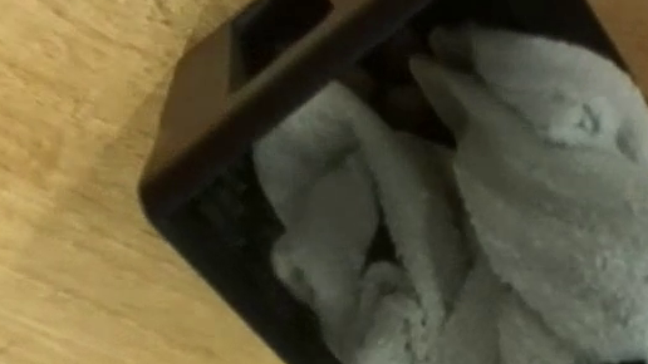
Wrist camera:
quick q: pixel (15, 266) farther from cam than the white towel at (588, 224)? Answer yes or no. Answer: Yes.
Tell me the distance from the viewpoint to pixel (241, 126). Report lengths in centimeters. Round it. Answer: Around 16 cm.
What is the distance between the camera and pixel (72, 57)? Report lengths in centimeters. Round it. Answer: Around 28 cm.
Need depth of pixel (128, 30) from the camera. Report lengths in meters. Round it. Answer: Around 0.28 m.
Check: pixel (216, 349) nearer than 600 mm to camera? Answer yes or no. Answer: Yes.
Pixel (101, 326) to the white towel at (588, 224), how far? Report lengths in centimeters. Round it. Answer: Around 19 cm.
